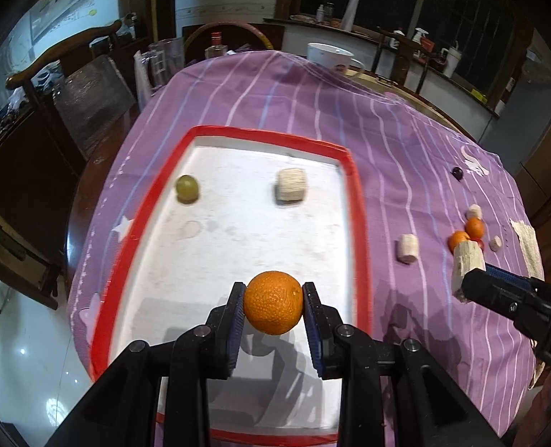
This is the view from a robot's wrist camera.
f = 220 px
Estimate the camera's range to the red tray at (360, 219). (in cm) 20.0 centimeters.
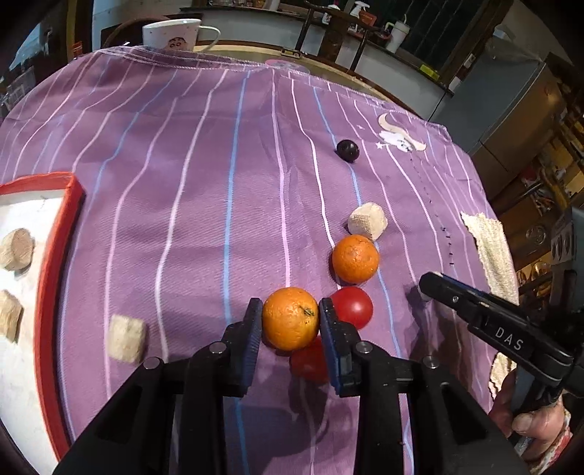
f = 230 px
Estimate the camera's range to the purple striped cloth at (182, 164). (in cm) 17.2 centimeters.
